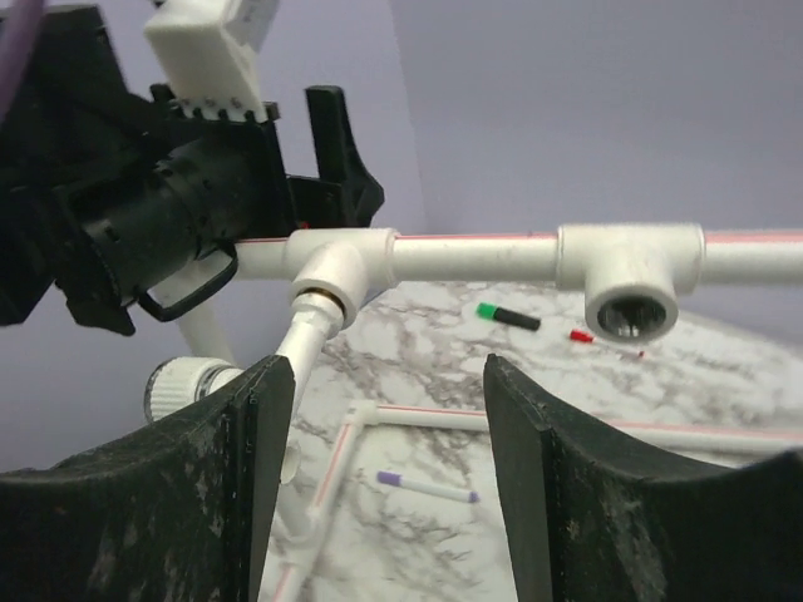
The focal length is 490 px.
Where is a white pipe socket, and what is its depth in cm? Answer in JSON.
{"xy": [631, 269], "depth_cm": 20.8}
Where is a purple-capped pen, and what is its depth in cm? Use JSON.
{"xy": [394, 479], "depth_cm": 59.2}
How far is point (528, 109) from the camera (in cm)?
75.6
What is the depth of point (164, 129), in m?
0.239
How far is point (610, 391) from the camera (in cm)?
65.4
